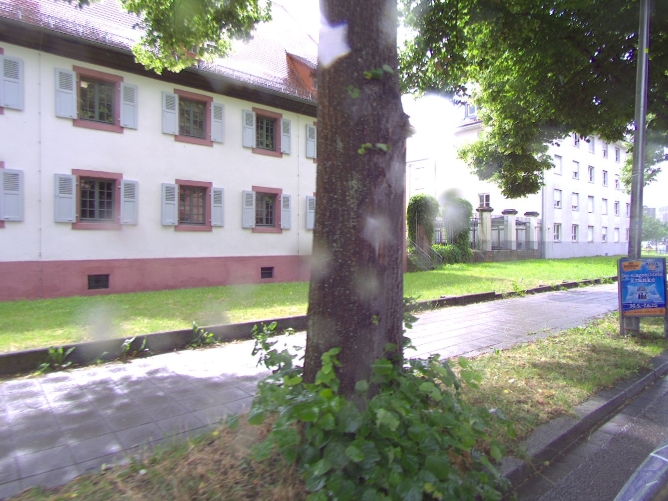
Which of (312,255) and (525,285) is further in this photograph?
(312,255)

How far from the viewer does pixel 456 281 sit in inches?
587

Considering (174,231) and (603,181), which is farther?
(603,181)

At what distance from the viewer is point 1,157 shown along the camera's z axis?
37.2 ft

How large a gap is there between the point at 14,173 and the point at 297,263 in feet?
33.1

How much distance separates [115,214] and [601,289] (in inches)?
604

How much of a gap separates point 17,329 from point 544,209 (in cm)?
3536

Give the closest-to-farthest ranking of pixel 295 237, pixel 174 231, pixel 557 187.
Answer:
pixel 174 231 → pixel 295 237 → pixel 557 187

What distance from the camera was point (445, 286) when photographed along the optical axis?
1346 centimetres

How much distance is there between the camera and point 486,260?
2788cm

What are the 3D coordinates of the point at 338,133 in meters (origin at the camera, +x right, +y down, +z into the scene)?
(0.03, -0.70, 2.64)

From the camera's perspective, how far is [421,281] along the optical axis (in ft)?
49.8

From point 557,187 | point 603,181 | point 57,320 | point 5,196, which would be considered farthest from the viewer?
point 603,181

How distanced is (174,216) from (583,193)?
36.8 metres

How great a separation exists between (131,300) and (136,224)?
15.5 ft

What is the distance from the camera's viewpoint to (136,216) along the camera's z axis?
44.7 feet

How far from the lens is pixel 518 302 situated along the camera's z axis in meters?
10.1

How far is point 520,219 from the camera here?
32461 millimetres

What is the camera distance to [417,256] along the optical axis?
2268 cm

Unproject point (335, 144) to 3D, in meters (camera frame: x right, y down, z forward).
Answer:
(0.01, -0.63, 2.65)

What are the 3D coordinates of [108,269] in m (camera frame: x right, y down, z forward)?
(-7.02, 0.56, 13.10)

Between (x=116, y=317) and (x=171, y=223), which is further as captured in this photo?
(x=171, y=223)

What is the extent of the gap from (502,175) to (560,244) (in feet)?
77.6
